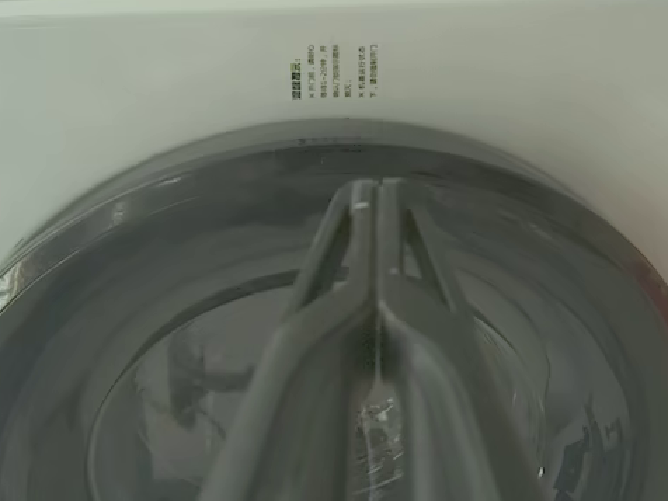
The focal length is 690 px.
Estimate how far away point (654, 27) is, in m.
0.380
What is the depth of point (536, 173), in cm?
38.9
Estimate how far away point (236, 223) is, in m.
0.365
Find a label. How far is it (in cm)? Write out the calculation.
Location: (333, 72)
Endpoints: (289, 70), (381, 70)
Span in the image = 381 - 289 = 92 px
Real span ≈ 4.8 cm
Depth = focal length · real span / span in the image = 690 · 4.8 / 92 = 36.0 cm
